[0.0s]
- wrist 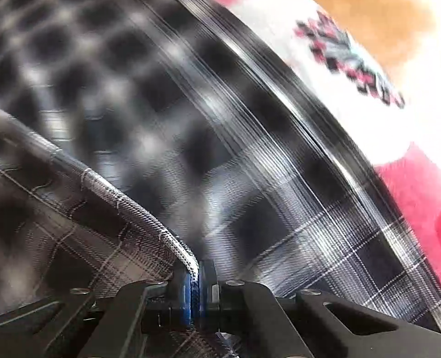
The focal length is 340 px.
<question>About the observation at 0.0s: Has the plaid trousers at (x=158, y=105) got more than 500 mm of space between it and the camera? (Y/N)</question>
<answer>N.</answer>
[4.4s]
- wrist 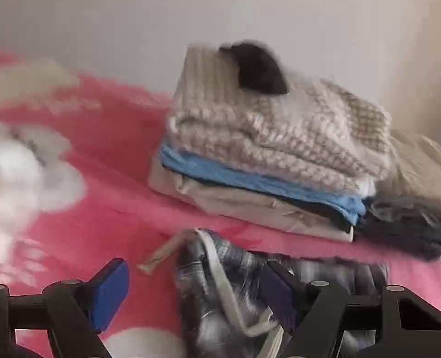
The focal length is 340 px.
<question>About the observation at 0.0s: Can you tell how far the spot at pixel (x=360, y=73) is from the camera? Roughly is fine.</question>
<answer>262 mm.</answer>
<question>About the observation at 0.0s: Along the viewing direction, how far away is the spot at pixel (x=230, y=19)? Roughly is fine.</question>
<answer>270 mm.</answer>
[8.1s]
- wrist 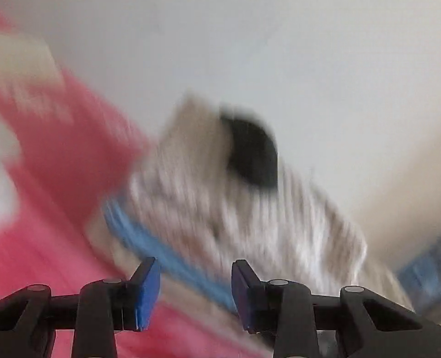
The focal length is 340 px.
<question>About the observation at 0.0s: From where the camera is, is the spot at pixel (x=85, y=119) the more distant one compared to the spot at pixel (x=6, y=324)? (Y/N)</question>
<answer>Y.</answer>
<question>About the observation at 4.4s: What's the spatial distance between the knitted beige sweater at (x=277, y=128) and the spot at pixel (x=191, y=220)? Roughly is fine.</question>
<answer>155 mm.</answer>
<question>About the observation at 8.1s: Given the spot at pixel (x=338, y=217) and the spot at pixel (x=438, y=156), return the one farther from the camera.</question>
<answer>The spot at pixel (x=438, y=156).</answer>
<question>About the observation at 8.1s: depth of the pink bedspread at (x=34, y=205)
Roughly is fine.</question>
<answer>341 mm.</answer>
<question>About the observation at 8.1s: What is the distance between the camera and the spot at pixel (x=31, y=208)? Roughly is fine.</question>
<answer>335 mm.</answer>
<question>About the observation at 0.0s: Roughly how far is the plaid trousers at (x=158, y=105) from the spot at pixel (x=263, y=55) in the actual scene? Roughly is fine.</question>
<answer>91 mm.</answer>
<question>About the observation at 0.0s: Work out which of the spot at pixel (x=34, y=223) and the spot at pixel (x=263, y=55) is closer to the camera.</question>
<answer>The spot at pixel (x=34, y=223).</answer>
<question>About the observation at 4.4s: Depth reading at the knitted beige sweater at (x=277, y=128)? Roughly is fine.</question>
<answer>381 mm.</answer>
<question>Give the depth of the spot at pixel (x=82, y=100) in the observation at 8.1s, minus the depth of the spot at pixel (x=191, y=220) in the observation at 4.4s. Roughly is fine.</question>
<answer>123 mm.</answer>
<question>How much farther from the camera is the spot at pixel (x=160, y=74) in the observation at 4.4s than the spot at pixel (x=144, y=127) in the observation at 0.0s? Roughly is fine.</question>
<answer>1166 mm.</answer>
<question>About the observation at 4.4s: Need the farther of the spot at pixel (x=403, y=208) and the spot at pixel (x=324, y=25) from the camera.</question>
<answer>The spot at pixel (x=324, y=25).</answer>
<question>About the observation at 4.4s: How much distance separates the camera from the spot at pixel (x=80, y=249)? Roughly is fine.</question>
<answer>340 mm.</answer>
